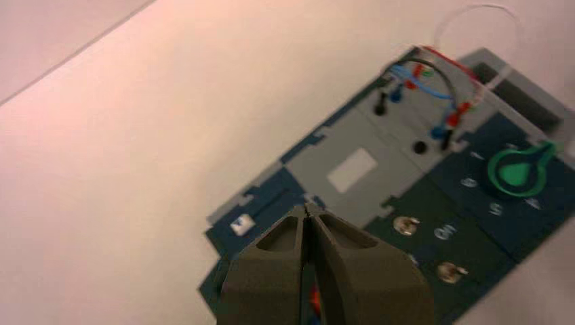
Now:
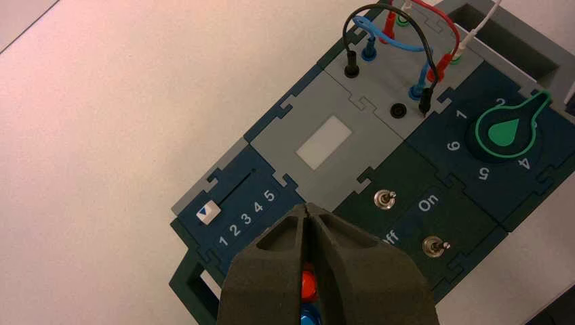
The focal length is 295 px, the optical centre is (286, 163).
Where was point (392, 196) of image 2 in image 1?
[412, 223]
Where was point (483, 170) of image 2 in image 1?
[495, 206]
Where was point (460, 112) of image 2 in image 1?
[475, 153]
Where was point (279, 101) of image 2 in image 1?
[313, 131]
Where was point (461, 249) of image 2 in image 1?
[474, 276]
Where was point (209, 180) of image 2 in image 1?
[245, 195]
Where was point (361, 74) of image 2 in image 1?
[389, 114]
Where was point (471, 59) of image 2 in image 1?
[486, 109]
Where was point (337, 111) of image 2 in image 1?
[365, 144]
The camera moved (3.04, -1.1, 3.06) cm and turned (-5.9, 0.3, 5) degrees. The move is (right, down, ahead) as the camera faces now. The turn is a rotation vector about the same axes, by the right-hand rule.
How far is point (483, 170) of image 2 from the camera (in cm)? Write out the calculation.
Same point in image 1: (495, 206)
Lens distortion: small
Corrected for the turn = (495, 206) rotated by (5.9, -0.3, -5) degrees = (493, 157)
Parallax in y = 157 − 170 = -13 px
Pixels from centre = 157 − 163 = -6 px
Depth = (focal length × move down − pixels from centre × move ahead) ÷ parallax = (295 × (-1.1) − (-6) × 3.06) ÷ (-13) = (-324.5 − (-18.36)) ÷ (-13) = -306.14 ÷ (-13) = 23.5 cm
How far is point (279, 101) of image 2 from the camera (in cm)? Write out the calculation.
Same point in image 1: (313, 131)
Lens distortion: small
Corrected for the turn = (313, 131) rotated by (5.9, -0.3, -5) degrees = (308, 98)
Parallax in x = 308 − 279 = 29 px
Pixels from centre = 308 − 286 = 22 px
Depth = (focal length × move right − pixels from centre × move ahead) ÷ parallax = (295 × 3.04 − 22 × 3.06) ÷ 29 = (896.8 − 67.32) ÷ 29 = 829.48 ÷ 29 = 28.6 cm
